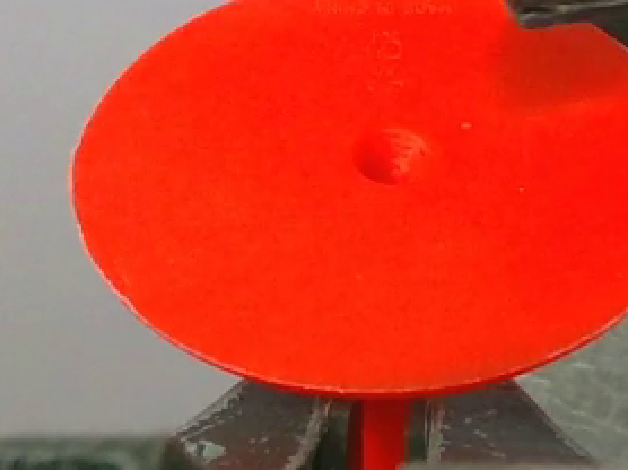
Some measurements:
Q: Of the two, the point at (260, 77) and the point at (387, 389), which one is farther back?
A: Looks like the point at (260, 77).
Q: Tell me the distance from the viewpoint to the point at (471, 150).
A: The point at (471, 150) sits about 10.7 cm away.
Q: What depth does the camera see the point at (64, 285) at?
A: About 68.1 cm from the camera.
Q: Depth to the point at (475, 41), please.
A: Approximately 12.0 cm.
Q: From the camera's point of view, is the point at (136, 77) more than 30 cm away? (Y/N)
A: N
